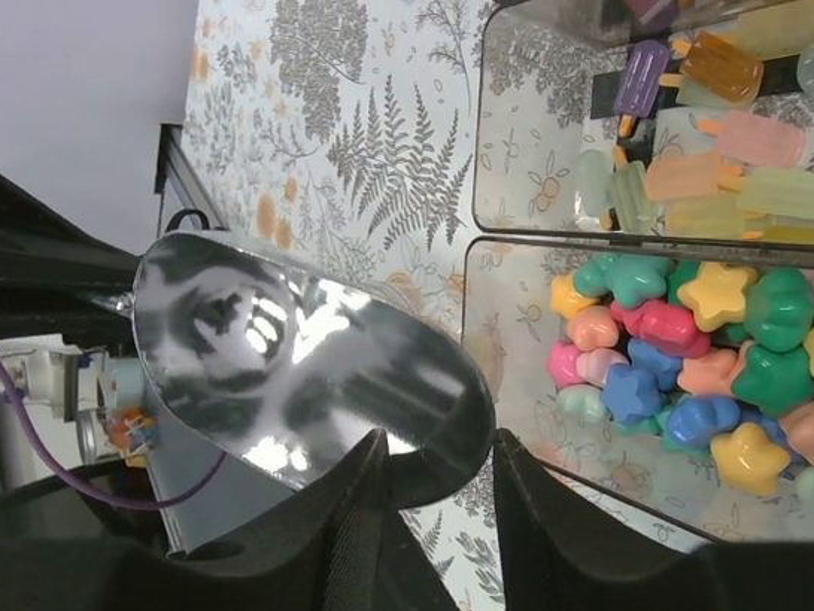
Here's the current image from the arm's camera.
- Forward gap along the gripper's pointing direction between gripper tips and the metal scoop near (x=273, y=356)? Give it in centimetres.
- Approximately 2.6 centimetres.
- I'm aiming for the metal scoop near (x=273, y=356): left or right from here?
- I'd say left.
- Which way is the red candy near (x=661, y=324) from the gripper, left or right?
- I'd say right.
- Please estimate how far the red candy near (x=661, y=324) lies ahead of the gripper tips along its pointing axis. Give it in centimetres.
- 5.7 centimetres ahead.
